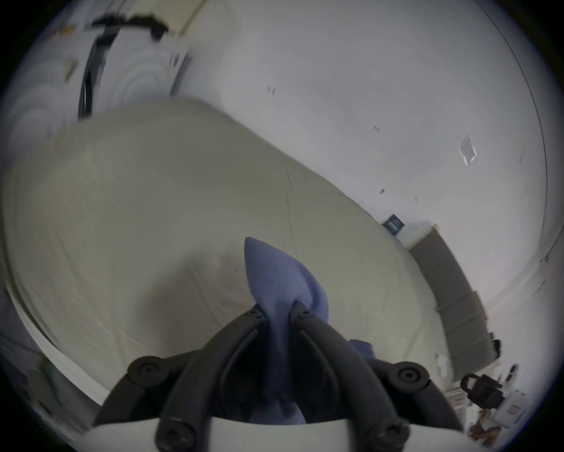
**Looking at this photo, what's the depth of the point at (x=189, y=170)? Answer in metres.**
0.408 metres

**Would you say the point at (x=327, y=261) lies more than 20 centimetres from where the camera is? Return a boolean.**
True

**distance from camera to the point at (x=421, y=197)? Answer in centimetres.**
104.6 centimetres

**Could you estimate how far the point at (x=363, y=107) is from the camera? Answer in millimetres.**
803 millimetres

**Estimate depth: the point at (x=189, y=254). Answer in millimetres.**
274 millimetres

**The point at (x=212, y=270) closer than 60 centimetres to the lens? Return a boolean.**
True

